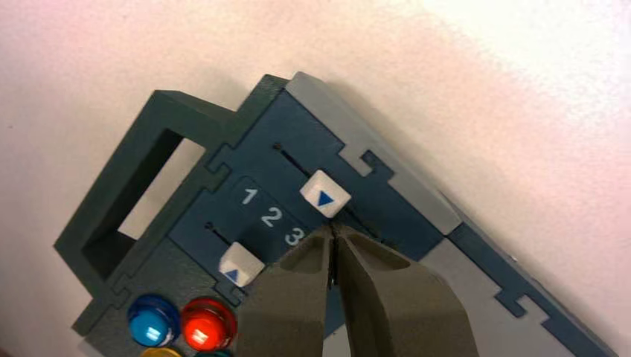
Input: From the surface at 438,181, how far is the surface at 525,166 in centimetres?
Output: Roughly 5.7 centimeters.
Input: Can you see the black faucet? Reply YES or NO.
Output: NO.
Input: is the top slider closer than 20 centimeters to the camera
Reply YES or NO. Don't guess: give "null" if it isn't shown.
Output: YES.
